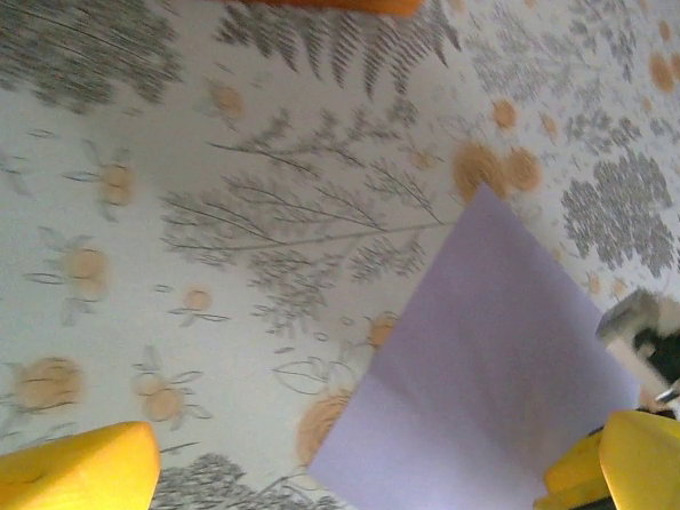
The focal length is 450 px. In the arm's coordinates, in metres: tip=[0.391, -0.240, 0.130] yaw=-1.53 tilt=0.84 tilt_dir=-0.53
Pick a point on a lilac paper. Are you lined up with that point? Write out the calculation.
Lilac paper: at (492, 376)
Going straight down, the gripper lands at: (244, 409)
Offset right in the picture ~ 0.141 m
Offset up in the picture ~ 0.011 m
Picture right, in the arm's axes = (cos(yaw), sin(yaw)) = (cos(-1.53), sin(-1.53)) = (0.041, -0.999)
Picture up, in the arm's axes = (-sin(yaw), cos(yaw)) = (0.999, 0.041)
Move = offset right * picture right + offset up * picture up = 0.141 * (0.041, -0.999) + 0.011 * (0.999, 0.041) = (0.017, -0.140) m
New position = tip + move = (0.391, -0.240) + (0.017, -0.140) = (0.408, -0.380) m
Length of the move = sqrt(0.017**2 + (-0.140)**2) = 0.141 m
Lined up (within 0.02 m)? 0.141 >= 0.02, so no
